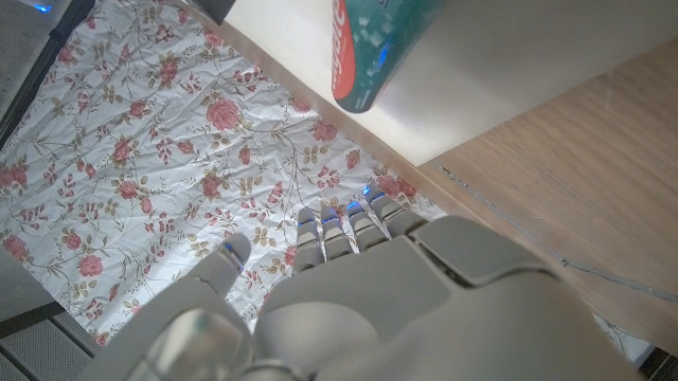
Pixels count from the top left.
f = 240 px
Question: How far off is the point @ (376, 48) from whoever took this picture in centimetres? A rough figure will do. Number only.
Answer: 11

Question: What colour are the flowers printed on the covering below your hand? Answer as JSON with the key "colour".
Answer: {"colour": "pink"}

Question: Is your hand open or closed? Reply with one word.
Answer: Open

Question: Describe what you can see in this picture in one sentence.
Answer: My grey robotic hand reaches over a white floral-patterned covering, next to a pale panel with a green and red package on it and a wood-grain surface.

